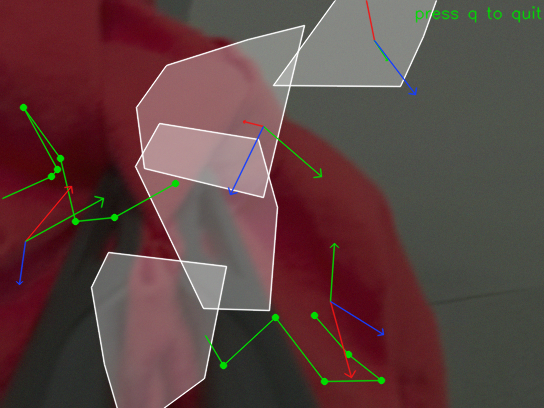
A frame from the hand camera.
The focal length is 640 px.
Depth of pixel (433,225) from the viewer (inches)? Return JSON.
{"value_in": 38.5}

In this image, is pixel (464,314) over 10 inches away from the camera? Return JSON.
{"value": true}

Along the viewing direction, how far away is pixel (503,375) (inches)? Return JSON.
{"value_in": 22.6}

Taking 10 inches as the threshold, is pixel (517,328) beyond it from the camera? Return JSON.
{"value": true}

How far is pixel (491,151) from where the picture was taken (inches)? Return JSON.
{"value_in": 36.5}

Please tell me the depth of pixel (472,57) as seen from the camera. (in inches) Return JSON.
{"value_in": 31.2}

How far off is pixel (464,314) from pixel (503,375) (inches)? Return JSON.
{"value_in": 2.8}

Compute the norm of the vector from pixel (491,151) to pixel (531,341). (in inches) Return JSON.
{"value_in": 14.3}

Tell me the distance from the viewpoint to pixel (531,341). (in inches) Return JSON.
{"value_in": 24.7}

